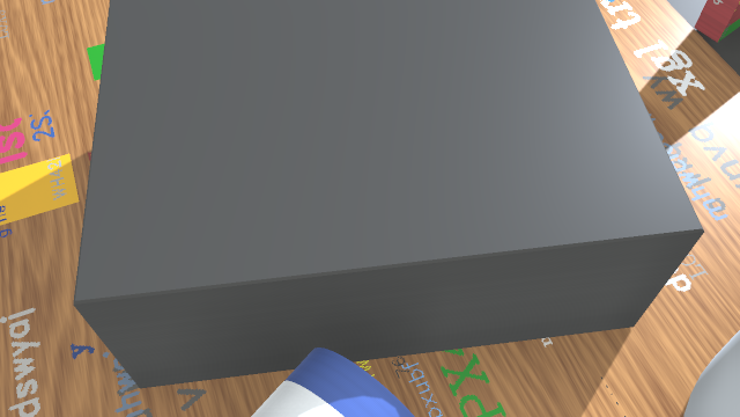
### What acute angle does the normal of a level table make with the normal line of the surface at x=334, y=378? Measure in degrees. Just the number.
20

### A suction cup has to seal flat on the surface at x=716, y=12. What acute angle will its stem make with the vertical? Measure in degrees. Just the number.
90

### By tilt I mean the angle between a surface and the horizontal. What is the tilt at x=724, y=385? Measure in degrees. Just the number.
89

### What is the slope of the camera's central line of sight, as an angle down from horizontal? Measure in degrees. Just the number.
56

